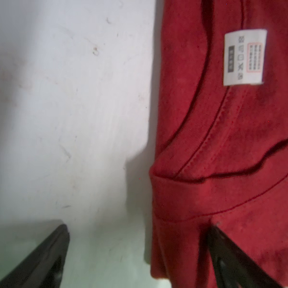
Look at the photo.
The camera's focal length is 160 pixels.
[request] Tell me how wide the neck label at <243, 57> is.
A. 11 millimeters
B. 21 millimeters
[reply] B
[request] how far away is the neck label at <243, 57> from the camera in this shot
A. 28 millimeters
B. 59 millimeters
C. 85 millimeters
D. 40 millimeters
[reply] C
